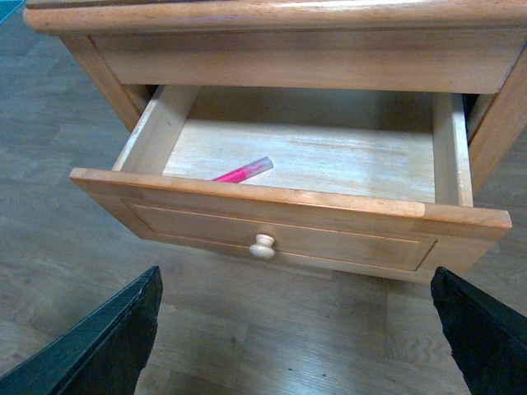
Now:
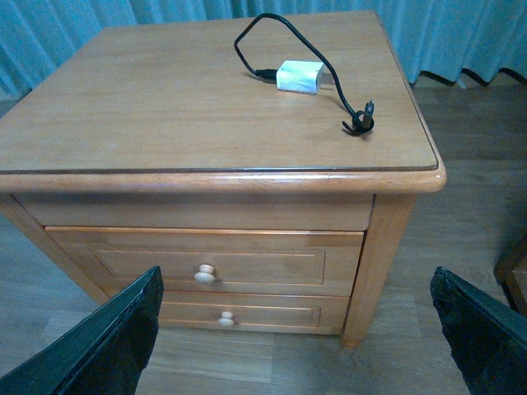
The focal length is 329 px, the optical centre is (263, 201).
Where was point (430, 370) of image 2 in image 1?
[504, 287]
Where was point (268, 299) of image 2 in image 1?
hidden
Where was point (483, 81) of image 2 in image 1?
out of view
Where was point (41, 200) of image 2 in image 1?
[122, 46]
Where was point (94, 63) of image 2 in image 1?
out of view
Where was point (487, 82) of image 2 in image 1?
out of view
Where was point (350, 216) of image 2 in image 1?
[482, 71]
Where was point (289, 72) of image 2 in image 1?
out of view
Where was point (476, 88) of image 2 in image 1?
out of view
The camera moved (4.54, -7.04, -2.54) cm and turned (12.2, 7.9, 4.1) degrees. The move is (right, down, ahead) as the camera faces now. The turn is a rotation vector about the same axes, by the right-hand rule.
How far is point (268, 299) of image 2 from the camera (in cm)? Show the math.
Match in image 1: hidden, so can't triangulate
Estimated depth ≈ 47.1 cm
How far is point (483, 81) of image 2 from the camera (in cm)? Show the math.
Match in image 1: out of view, so can't triangulate
Estimated depth ≈ 121.1 cm
